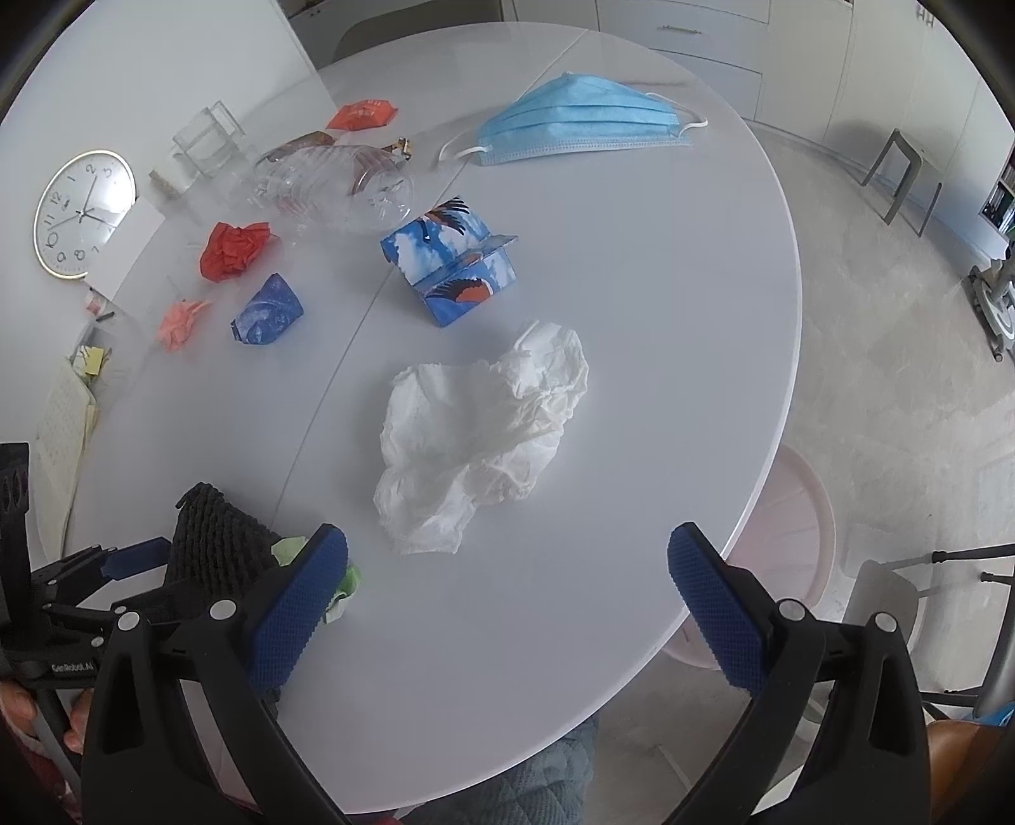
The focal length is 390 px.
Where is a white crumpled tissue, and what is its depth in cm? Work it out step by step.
Pixel: (482, 431)
Edge pixels: (380, 478), (575, 409)
Span in the image = sqrt((575 - 380)^2 + (478 - 409)^2) = 207 px
Physical span ≈ 9.0 cm
Distance from the camera = focal length * physical span / span in the image = 390 * 9.0 / 207 = 17.0 cm
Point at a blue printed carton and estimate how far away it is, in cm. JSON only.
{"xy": [453, 260], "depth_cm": 17.8}
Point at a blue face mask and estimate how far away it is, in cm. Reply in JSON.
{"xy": [580, 120], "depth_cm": 22.2}
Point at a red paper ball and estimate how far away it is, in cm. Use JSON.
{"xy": [236, 249], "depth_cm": 25.1}
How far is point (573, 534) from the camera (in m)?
0.158
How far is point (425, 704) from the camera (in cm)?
14.2
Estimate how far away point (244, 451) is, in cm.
20.9
